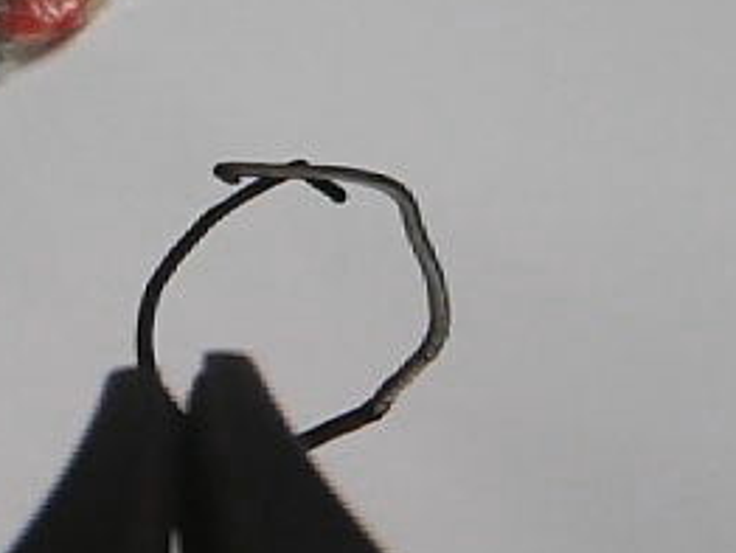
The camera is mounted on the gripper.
Please identify which of the spot at pixel (678, 411) and the spot at pixel (181, 141) is nearest the camera.
Options: the spot at pixel (181, 141) | the spot at pixel (678, 411)
the spot at pixel (678, 411)
Compute the norm of the vector from the spot at pixel (332, 327) to the spot at pixel (307, 105).
Options: 98 millimetres | 276 millimetres | 164 millimetres | 58 millimetres
58 millimetres
Camera distance of the spot at pixel (332, 327)?
Options: 921 millimetres | 187 millimetres | 318 millimetres | 541 millimetres
318 millimetres
Find the depth of the spot at pixel (158, 366).
Options: 324 millimetres | 680 millimetres | 74 millimetres | 155 millimetres
324 millimetres
What distance is the spot at pixel (189, 200) from the camera at?
Options: 337 millimetres | 1088 millimetres | 606 millimetres
337 millimetres
quick q: the spot at pixel (307, 105) under 100 millimetres from the cam?
Options: No | Yes
No
